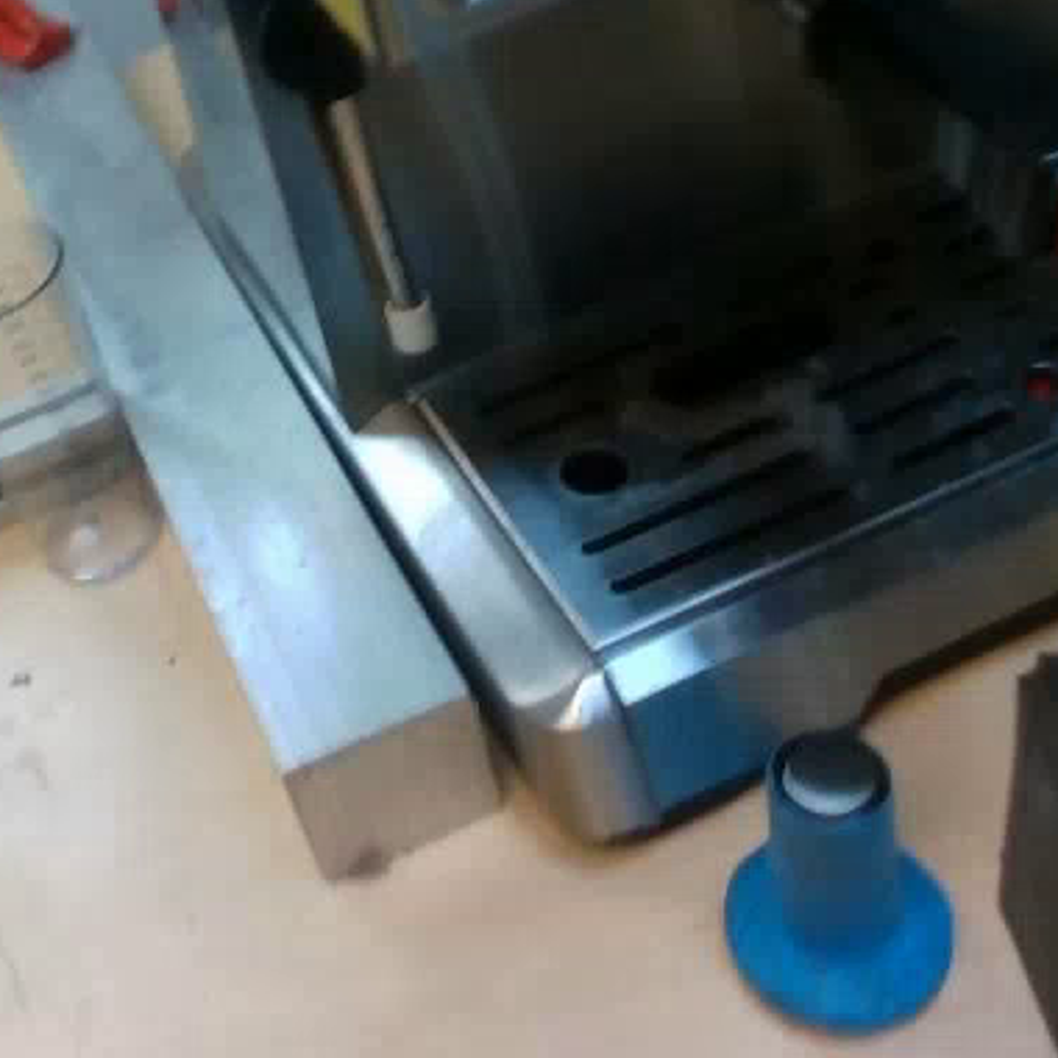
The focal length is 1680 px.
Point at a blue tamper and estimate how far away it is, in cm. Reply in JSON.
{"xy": [836, 892], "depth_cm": 35.9}
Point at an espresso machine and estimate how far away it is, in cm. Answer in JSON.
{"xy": [627, 196], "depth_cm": 47.2}
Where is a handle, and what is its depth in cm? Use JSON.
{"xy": [948, 57], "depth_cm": 30.7}
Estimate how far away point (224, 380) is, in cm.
51.8
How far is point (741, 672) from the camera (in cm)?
40.2
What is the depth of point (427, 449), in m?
0.470
